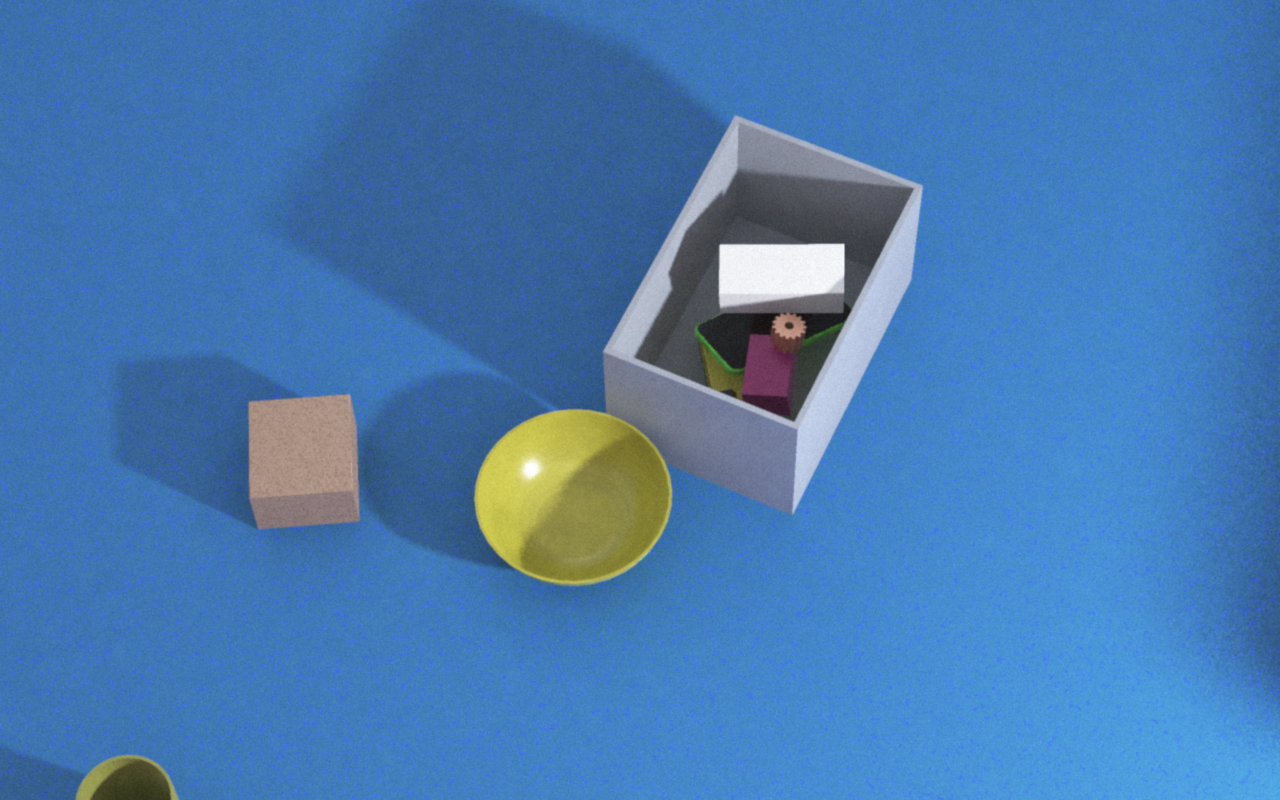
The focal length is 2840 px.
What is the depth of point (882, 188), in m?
2.784
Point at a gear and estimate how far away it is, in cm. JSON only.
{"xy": [788, 333], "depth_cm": 272.5}
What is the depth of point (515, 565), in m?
2.682
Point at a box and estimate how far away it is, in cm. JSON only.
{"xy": [303, 461], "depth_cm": 273.8}
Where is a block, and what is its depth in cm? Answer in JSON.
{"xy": [769, 376], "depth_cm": 273.4}
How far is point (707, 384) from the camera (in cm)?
284.0
